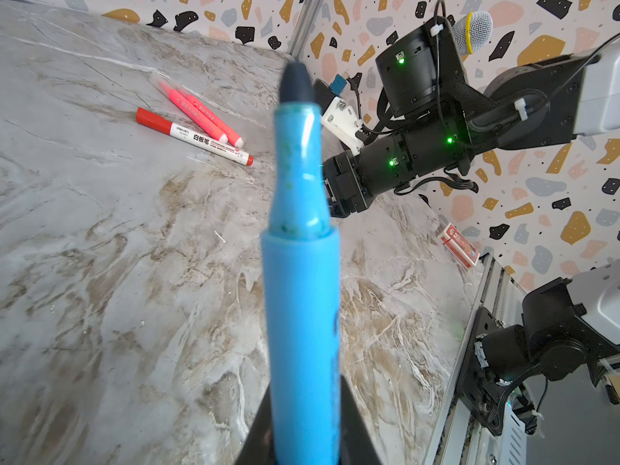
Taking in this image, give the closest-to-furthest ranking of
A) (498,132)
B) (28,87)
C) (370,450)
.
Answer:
(370,450) → (498,132) → (28,87)

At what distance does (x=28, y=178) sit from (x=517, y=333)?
0.576 metres

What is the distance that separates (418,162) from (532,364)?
0.934 ft

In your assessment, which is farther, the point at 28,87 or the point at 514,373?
the point at 514,373

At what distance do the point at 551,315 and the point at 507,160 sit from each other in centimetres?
37.3

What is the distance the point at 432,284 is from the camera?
1.462 feet

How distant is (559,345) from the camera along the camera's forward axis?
294 millimetres

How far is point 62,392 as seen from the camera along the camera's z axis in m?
0.170

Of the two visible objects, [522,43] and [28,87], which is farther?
[522,43]

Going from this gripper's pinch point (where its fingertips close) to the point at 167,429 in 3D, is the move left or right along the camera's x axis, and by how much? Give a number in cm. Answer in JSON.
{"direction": "left", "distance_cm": 10.3}

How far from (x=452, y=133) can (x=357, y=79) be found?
52.3 cm

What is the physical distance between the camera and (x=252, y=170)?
0.386 m

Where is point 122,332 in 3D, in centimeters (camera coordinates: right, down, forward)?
(-14.6, 7.3, 20.4)

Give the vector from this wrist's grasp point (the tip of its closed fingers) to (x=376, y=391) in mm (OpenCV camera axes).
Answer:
(72, 110, 186)

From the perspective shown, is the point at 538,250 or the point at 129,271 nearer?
the point at 129,271

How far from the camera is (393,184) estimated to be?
303mm

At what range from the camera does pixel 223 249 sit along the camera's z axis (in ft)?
0.945

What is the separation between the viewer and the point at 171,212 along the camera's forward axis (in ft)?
0.929

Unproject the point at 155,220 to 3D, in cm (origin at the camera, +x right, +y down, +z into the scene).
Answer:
(-15.7, -1.1, 26.9)

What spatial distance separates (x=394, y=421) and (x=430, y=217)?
426mm

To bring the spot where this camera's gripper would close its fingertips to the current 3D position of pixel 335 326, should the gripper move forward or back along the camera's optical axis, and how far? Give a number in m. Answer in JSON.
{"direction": "back", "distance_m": 0.043}

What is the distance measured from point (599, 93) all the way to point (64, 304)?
43.1cm

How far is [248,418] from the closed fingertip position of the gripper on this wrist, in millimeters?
157

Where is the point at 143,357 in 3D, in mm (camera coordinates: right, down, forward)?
(-129, 91, 201)

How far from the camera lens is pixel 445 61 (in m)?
0.240

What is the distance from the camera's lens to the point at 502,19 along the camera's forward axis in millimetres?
504

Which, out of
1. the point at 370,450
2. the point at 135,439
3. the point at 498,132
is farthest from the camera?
the point at 498,132
